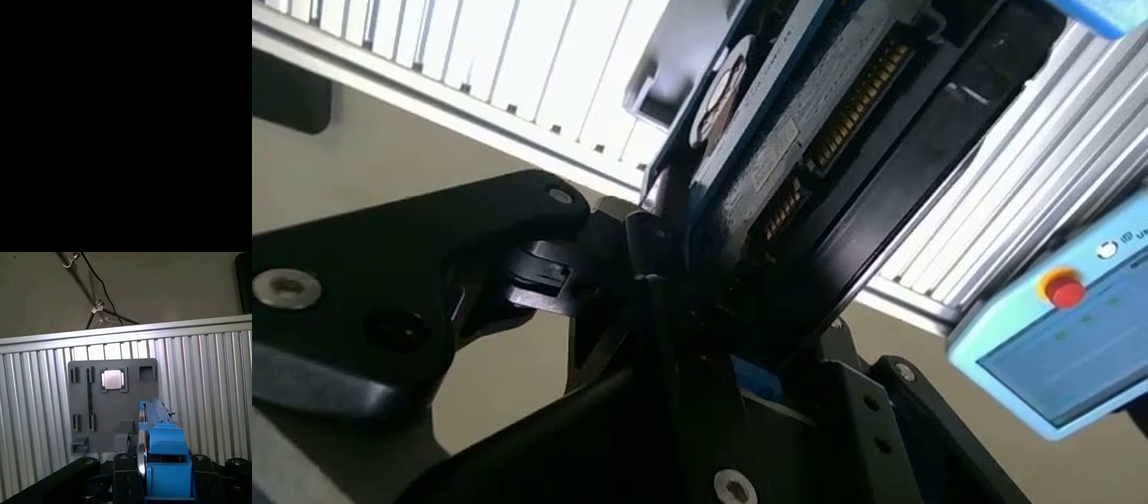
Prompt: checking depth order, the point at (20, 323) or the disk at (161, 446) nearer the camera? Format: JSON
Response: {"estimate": "disk at (161, 446)"}

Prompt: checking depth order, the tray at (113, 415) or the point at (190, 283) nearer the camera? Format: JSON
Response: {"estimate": "tray at (113, 415)"}

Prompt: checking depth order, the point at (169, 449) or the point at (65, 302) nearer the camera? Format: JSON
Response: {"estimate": "point at (169, 449)"}

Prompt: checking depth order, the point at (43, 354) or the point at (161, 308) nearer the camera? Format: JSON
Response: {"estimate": "point at (43, 354)"}

